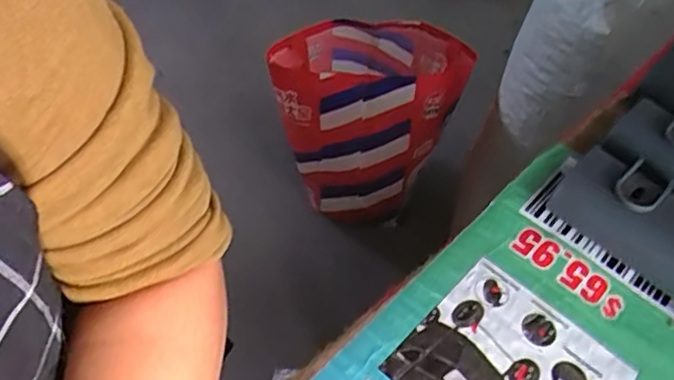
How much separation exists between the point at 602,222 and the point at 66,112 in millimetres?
298

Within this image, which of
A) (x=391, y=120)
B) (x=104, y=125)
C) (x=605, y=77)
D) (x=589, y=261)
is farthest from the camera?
(x=391, y=120)

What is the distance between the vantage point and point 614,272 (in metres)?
0.369

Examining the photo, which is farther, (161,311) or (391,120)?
(391,120)

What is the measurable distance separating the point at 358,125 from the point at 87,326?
90.9cm

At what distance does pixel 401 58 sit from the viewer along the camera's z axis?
1.214 meters

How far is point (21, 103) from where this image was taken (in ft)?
0.650

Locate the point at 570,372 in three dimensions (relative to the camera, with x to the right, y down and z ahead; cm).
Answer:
(12.7, 10.0, 33.0)

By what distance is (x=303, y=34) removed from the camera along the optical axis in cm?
116.0

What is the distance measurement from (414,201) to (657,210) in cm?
88.3

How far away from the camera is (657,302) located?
359mm

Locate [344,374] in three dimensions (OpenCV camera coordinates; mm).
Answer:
(4, 98, 321)

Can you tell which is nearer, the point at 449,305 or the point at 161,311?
the point at 161,311

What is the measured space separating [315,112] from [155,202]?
0.887 meters

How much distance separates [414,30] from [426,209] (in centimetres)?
35.2

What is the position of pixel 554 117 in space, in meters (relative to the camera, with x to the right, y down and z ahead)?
(0.334, -0.111, 0.929)

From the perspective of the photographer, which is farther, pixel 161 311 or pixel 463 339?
pixel 463 339

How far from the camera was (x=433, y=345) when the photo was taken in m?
0.332

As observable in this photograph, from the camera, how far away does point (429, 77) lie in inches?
47.14

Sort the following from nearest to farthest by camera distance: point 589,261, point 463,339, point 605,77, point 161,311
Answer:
point 161,311
point 463,339
point 589,261
point 605,77

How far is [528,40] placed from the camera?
2.955 feet

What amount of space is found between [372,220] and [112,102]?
106.5 cm

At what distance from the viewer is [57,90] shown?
8.11 inches
